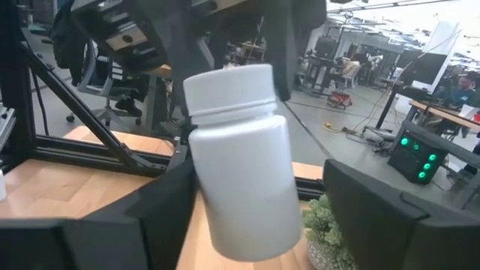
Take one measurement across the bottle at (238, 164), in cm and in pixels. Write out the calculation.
Actual span: about 3.9 cm
Edge pixels: (196, 172), (291, 156)
Apparent span = sqrt((291 - 196)^2 + (172 - 156)^2) = 96 px
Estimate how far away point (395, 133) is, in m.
3.414
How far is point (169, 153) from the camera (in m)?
0.588
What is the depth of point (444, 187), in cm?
264.1
